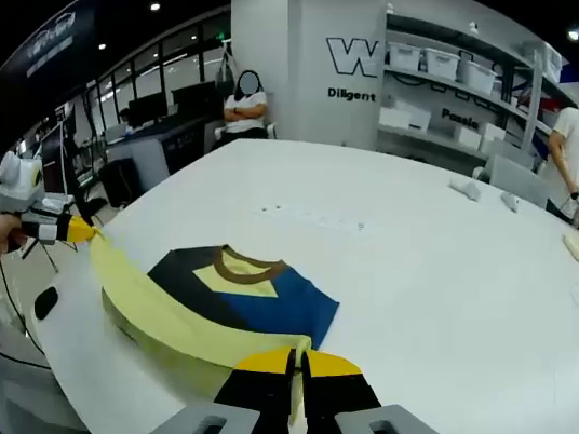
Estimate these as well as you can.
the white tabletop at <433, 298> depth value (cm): 31.3
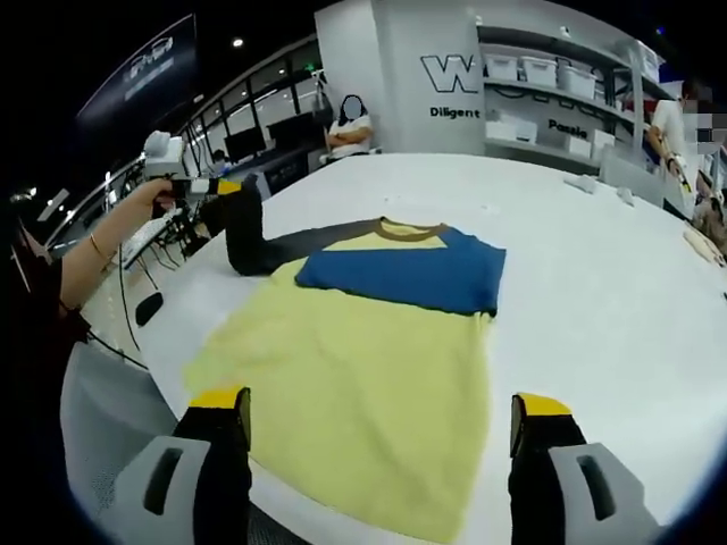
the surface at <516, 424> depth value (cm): 7.8
